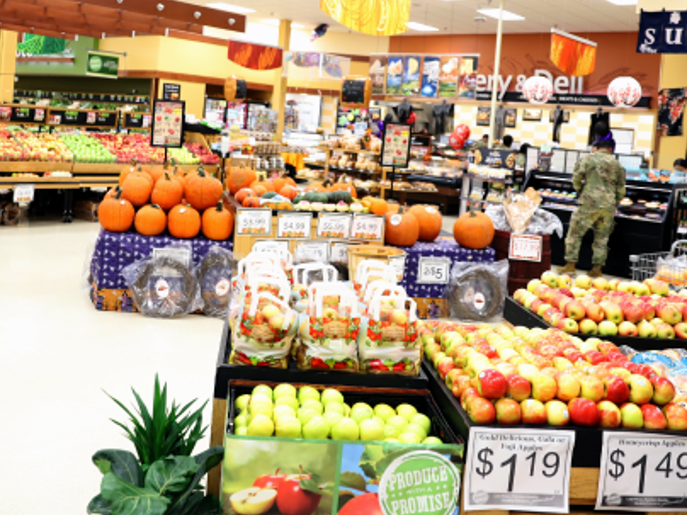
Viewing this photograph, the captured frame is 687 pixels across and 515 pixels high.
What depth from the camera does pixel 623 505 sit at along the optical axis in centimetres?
193

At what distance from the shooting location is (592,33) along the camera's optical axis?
17681 millimetres

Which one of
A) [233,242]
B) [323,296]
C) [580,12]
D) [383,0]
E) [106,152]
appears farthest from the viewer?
[580,12]

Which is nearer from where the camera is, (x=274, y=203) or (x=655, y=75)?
(x=274, y=203)

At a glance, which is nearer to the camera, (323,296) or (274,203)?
(323,296)

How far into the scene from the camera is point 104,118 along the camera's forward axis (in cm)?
1212

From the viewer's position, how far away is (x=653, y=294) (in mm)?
3753

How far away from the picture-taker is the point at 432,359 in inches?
96.8

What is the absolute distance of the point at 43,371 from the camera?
425cm

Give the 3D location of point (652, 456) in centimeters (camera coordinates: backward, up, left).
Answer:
(-194, -47, -73)

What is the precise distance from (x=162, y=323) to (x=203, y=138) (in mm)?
7375

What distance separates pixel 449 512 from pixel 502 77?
17.4 m

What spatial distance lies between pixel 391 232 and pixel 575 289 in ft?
8.29

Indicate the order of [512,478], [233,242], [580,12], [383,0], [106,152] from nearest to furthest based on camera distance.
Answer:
[512,478] → [233,242] → [383,0] → [106,152] → [580,12]

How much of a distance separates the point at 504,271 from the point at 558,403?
4192 millimetres

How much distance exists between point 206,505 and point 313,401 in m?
0.36

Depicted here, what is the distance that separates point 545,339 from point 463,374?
547 millimetres

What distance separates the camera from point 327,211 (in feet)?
19.3

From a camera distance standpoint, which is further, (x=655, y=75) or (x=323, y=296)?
(x=655, y=75)

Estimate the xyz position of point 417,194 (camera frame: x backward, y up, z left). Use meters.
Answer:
(-16.19, 1.26, -1.47)

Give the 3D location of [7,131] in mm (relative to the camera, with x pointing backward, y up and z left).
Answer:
(-10361, 1653, 4410)

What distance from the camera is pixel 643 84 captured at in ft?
55.0

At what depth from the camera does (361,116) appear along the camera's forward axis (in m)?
21.4
